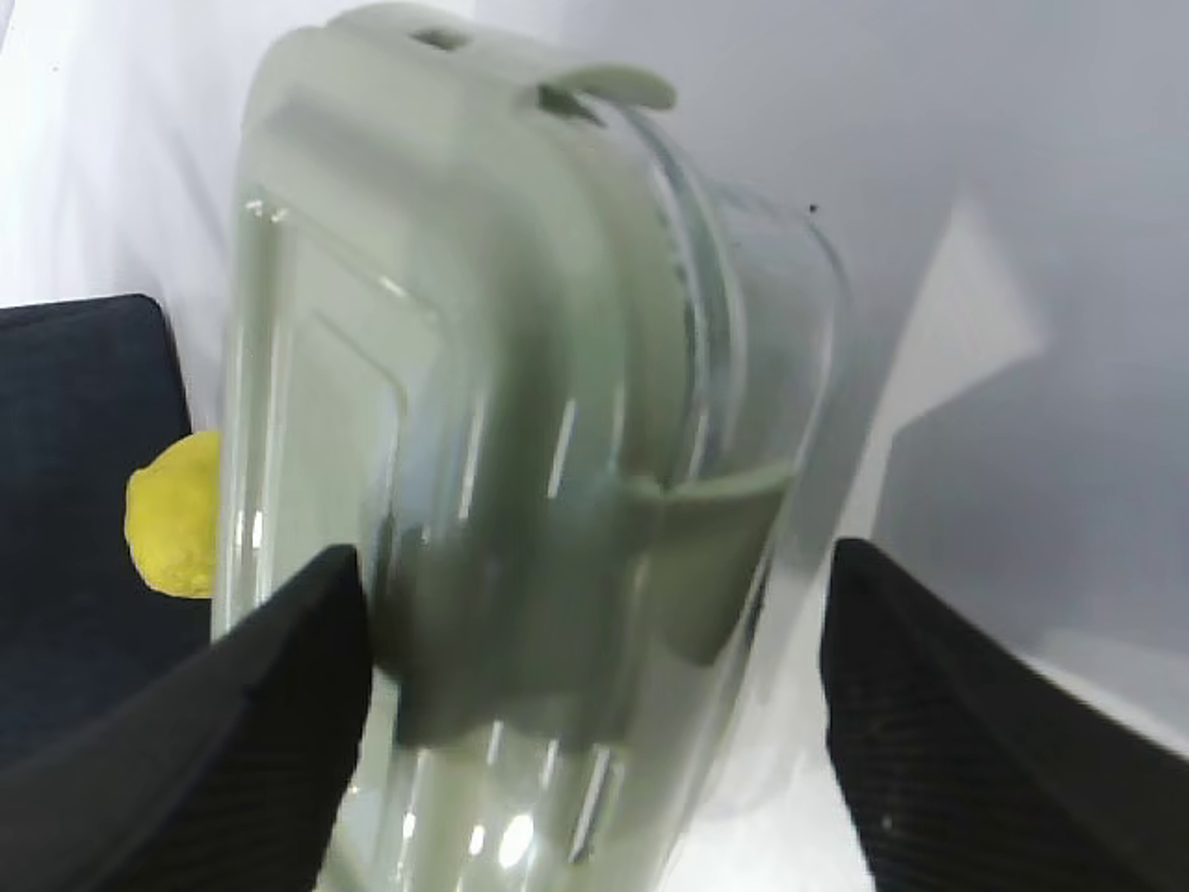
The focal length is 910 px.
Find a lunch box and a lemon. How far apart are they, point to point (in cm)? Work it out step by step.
Lunch box: at (521, 465), depth ~ 9.0 cm
Lemon: at (171, 517), depth ~ 26.6 cm
Offset in the image plane ~ 11.9 cm
Depth offset = 26.6 - 9.0 = 17.6 cm
Distance = sqrt(offset in the image plane**2 + depth offset**2) = sqrt(11.9**2 + 17.6**2) = 21.2 cm
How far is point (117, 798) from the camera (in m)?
0.066
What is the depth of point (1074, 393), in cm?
10.7
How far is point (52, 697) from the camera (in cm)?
31.2
